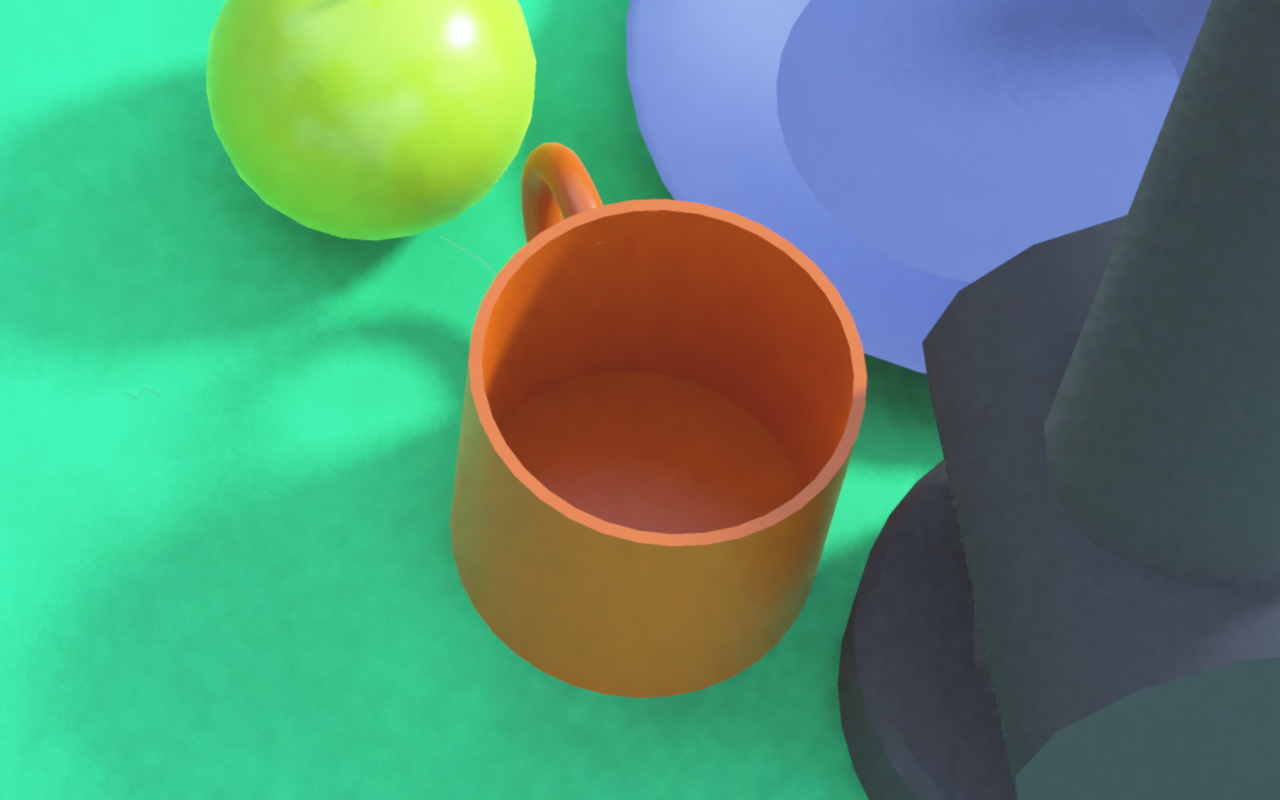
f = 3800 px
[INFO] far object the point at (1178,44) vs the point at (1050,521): The point at (1178,44)
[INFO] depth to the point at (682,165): 0.97 m
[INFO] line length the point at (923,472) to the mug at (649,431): 0.07 m
